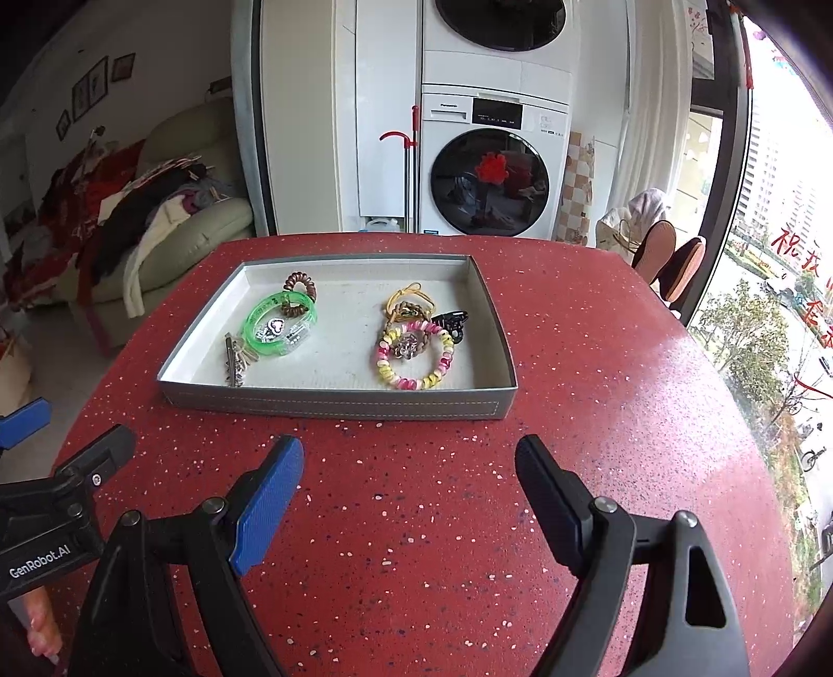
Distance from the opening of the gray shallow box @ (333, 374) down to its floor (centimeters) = 3.2 cm
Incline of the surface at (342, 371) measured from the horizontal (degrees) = 1°
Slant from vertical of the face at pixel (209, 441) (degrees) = 90°
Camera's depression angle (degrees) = 40°
